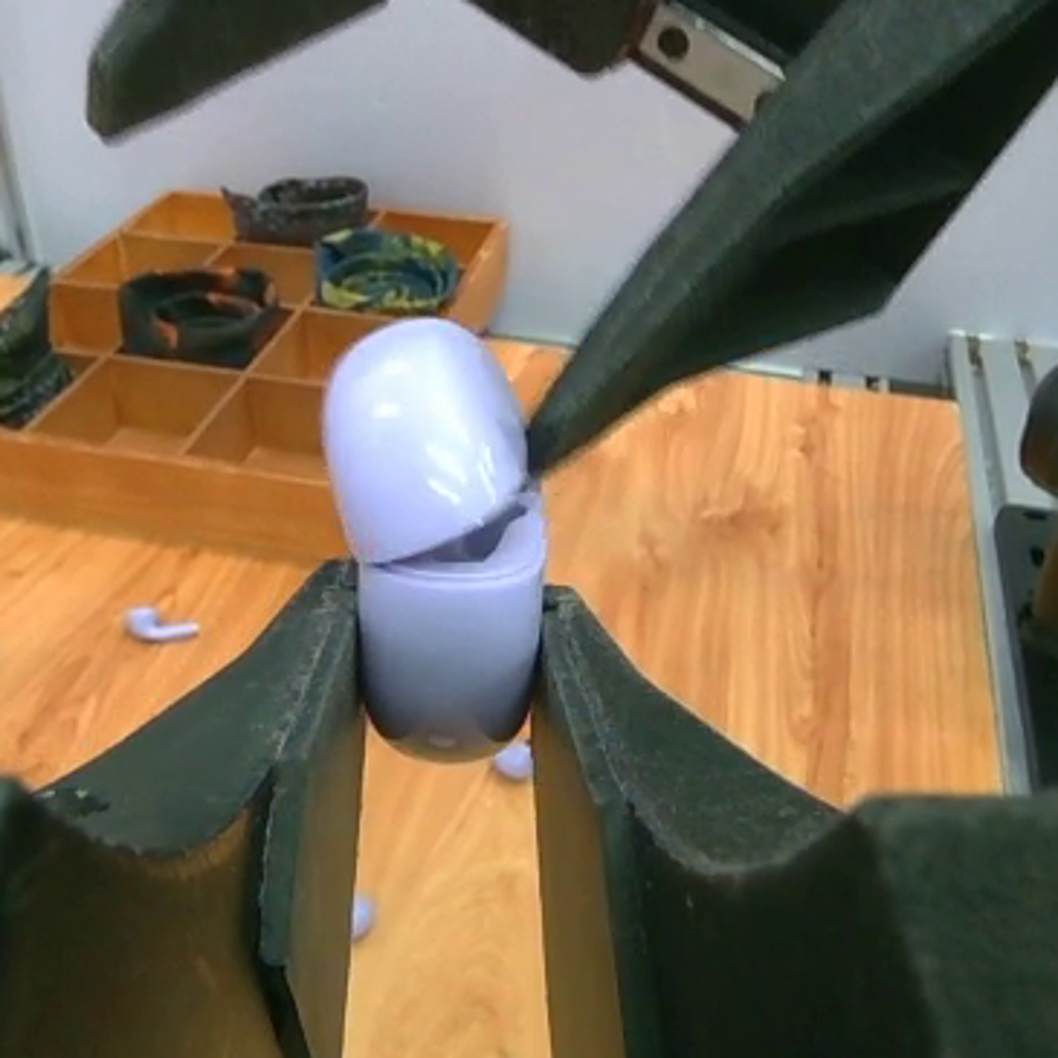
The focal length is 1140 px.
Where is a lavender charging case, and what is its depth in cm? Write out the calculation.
Pixel: (421, 415)
Edge pixels: (408, 323), (477, 758)
Apparent size = sqrt((477 - 408)^2 + (758 - 323)^2) = 440 px
Real size ≈ 4.8 cm
Distance = focal length * real size / apparent size = 1140 * 4.8 / 440 = 12.4 cm
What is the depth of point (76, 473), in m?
0.557
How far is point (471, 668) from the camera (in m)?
0.116
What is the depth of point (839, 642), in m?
0.500
